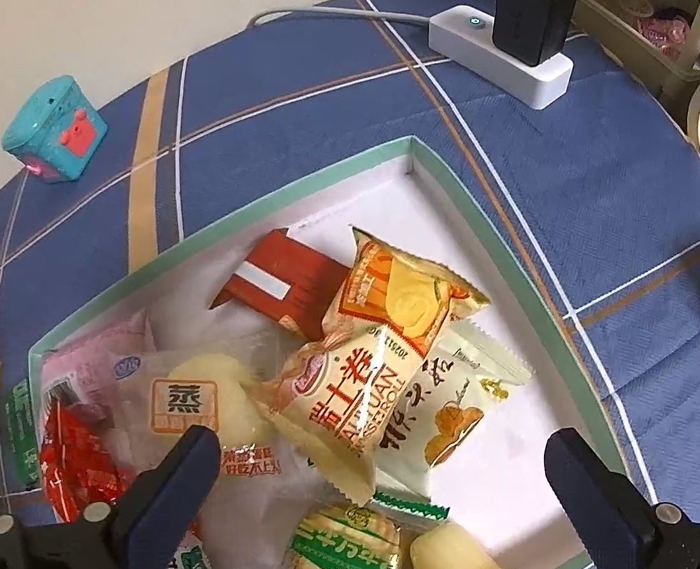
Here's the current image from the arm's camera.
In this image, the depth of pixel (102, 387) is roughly 177 mm.
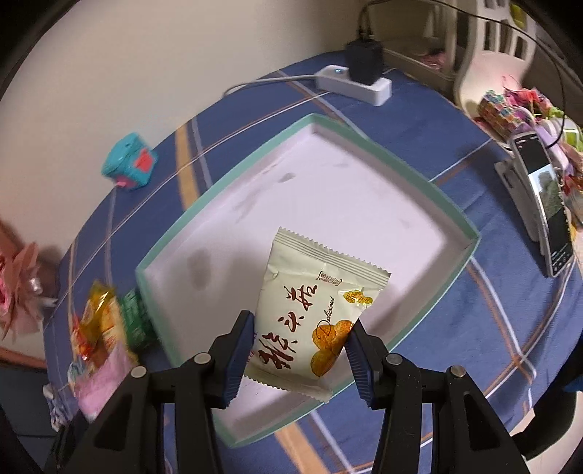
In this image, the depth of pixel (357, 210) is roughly 216 mm.
